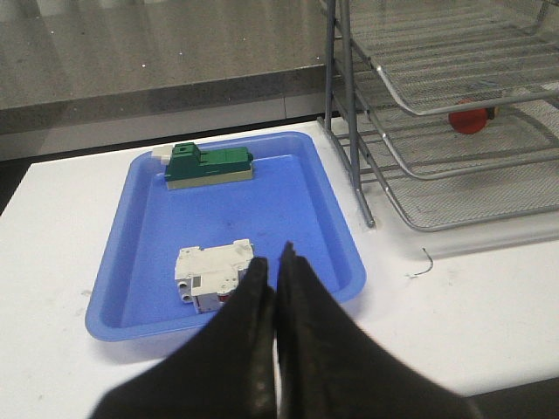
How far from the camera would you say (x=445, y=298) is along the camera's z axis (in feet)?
1.330

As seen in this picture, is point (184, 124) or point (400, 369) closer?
point (400, 369)

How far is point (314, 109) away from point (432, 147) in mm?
209

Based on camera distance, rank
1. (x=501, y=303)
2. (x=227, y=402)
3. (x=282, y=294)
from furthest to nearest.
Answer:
(x=501, y=303) > (x=282, y=294) > (x=227, y=402)

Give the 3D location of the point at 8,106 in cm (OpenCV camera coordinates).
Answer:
(-40.9, -12.6, 65.0)

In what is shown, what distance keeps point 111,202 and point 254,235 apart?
0.722ft

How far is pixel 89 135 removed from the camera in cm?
68.9

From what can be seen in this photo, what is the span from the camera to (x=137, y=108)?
673 mm

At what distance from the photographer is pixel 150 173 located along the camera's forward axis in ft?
2.006

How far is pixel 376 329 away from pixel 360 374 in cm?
34.1

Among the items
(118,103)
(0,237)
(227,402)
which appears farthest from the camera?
(118,103)

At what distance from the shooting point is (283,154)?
633 millimetres

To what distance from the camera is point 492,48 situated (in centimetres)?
49.0

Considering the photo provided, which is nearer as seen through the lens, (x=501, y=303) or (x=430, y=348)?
(x=430, y=348)

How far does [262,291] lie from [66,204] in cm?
56.8

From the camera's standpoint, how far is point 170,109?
2.235 feet

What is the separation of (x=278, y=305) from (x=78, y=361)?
13.81 inches

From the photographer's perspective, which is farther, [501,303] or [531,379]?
[501,303]

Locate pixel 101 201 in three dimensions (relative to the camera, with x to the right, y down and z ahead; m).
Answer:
(-0.244, 0.015, 0.589)

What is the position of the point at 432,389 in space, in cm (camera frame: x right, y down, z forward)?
(2.2, 2.9, 6.3)

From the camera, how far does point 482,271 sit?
42.7cm

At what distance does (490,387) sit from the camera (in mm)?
338

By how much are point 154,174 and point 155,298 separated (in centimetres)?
23.2
